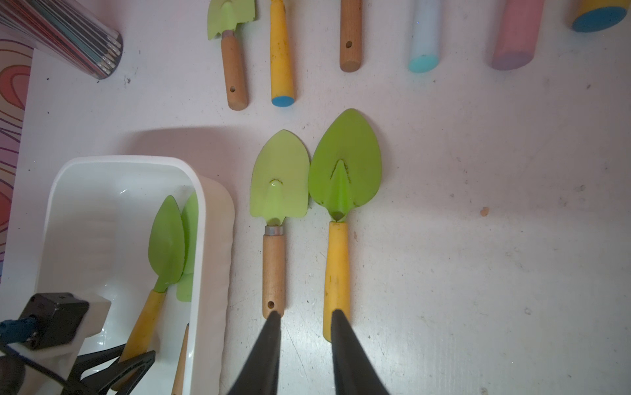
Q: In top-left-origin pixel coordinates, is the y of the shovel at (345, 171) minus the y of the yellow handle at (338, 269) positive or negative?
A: negative
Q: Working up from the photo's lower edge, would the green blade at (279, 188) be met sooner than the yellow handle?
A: no
